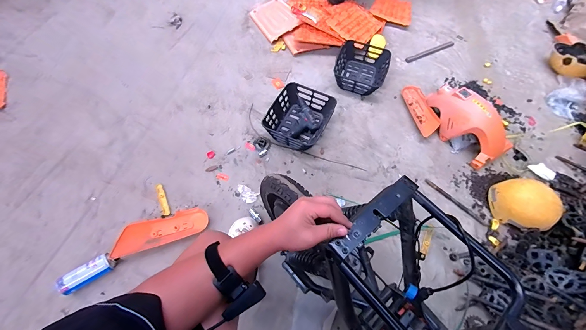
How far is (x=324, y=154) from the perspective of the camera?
1.327 meters

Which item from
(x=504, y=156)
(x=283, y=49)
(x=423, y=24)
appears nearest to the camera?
(x=504, y=156)

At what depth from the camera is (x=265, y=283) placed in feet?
3.275

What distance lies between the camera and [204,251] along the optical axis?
45.1cm

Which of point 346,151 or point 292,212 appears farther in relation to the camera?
point 346,151

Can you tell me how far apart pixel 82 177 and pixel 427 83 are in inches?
73.88

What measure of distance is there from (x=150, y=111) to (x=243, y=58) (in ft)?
2.048

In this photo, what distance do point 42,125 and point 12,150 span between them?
5.85 inches

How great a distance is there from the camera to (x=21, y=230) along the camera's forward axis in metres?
1.008

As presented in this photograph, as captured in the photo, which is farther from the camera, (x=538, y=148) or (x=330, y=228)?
(x=538, y=148)

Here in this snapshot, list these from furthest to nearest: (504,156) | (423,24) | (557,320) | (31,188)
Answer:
(423,24) > (504,156) > (31,188) > (557,320)

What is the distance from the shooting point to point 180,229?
106.1 cm

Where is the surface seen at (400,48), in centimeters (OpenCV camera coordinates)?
(73.4, -79.5, 183.5)

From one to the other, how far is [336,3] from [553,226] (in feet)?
6.102

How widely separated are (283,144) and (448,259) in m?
0.870

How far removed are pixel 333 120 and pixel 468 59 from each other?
1.172m

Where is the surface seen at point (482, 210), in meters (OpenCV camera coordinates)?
(0.877, 0.211, 1.241)

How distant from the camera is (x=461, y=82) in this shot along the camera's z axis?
169.8 centimetres

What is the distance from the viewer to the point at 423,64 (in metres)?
1.757

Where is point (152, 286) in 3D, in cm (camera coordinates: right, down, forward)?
(-20.2, 17.4, 38.3)

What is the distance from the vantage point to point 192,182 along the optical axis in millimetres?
1186

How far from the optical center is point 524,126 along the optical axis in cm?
154.5

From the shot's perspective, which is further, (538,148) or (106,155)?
(538,148)
